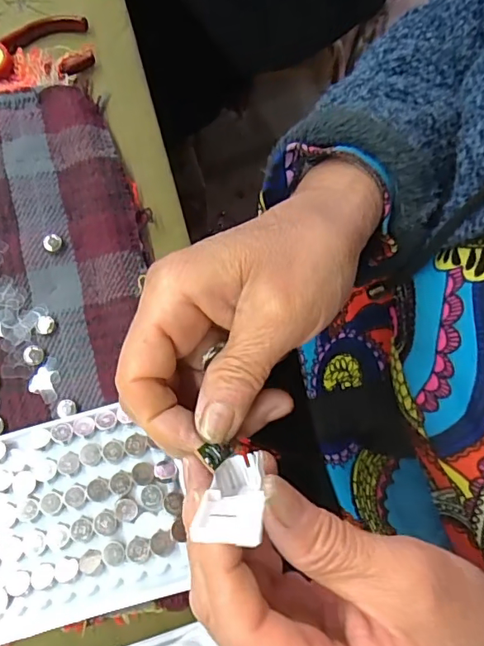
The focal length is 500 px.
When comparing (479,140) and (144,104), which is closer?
(479,140)

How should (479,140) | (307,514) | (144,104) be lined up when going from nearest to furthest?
(307,514) → (479,140) → (144,104)

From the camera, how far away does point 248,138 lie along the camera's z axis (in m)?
1.257

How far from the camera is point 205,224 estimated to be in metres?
1.138

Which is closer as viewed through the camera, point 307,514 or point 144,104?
point 307,514

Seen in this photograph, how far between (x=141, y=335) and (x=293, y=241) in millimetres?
66

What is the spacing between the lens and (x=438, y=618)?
153 mm

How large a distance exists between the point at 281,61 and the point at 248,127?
561 mm

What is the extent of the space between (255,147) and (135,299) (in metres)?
1.091

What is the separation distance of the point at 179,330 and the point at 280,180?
112mm

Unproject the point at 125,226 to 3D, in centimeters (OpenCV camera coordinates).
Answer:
(-7.3, -5.7, 29.8)

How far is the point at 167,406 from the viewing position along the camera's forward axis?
7.33 inches

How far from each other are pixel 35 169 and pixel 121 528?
22.1 centimetres

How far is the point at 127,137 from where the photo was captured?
33.8 cm

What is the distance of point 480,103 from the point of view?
0.765 ft

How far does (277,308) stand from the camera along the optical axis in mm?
180

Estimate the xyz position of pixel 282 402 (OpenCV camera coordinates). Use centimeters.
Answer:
(1.4, 3.3, 20.6)

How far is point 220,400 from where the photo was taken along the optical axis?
18.8 centimetres

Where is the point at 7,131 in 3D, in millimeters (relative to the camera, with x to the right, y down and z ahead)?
(-154, -122, 313)

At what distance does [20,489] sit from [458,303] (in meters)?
0.225

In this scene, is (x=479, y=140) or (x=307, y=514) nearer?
(x=307, y=514)

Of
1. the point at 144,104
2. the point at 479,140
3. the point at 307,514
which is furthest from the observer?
the point at 144,104

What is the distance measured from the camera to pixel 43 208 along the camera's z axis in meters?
0.295
